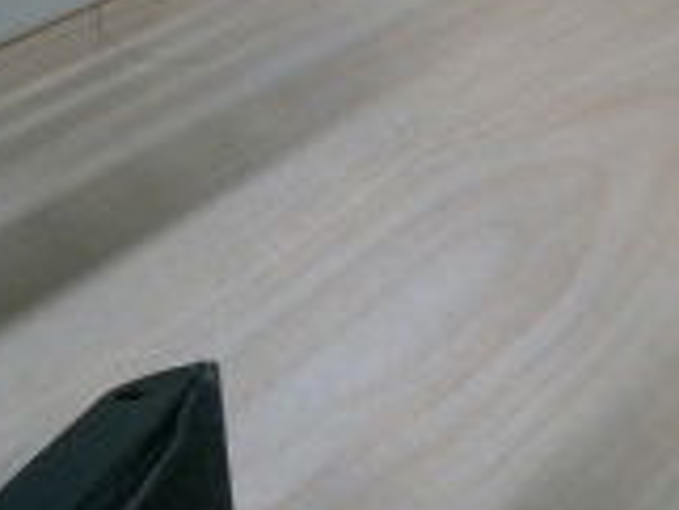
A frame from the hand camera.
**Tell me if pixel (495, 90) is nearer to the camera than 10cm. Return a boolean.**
False

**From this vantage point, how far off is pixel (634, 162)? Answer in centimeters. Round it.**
16cm from the camera.

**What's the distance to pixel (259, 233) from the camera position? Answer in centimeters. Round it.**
Maybe 15cm.

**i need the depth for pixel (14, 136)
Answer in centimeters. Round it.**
Estimated at 15cm.

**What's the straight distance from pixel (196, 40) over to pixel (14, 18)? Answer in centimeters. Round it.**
I'd say 3cm.

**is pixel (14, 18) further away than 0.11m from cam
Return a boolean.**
True

